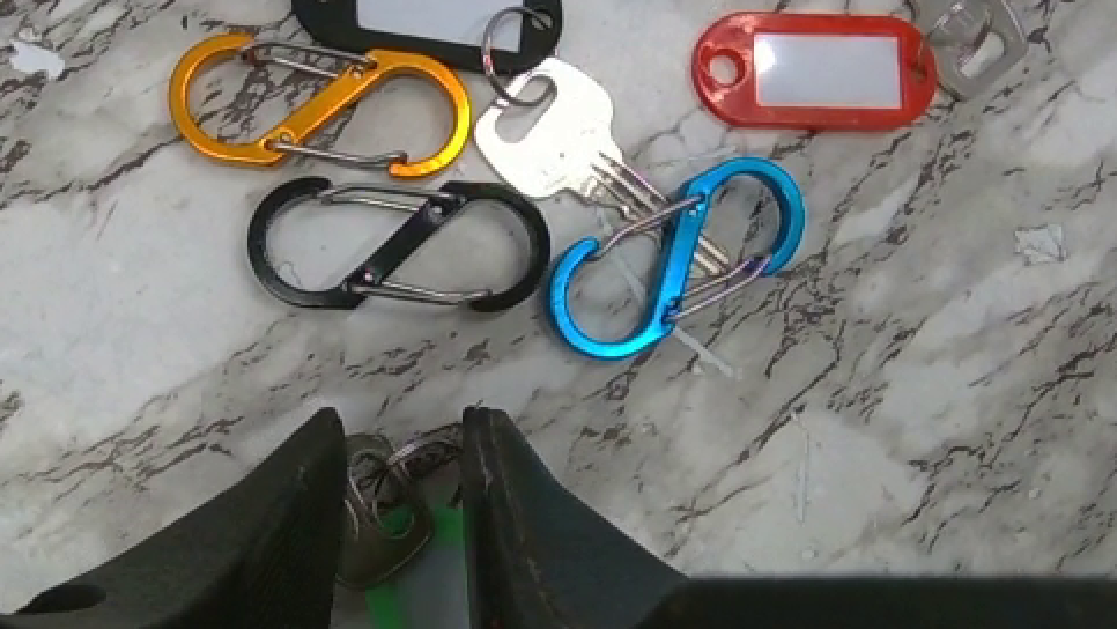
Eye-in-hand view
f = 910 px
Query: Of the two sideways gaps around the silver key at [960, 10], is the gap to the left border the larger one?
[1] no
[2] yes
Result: [2] yes
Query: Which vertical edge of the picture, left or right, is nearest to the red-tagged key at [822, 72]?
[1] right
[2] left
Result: [1] right
